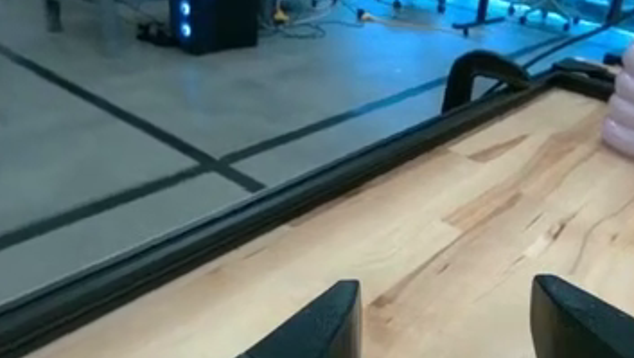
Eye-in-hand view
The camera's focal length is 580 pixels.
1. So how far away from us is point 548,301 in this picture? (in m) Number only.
0.090
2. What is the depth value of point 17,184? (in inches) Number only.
82.1
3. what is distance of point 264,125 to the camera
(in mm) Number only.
2644
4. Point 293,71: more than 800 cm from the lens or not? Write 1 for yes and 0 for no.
0
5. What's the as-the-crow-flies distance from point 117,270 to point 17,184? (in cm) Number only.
196.3
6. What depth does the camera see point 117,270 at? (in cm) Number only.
33.6
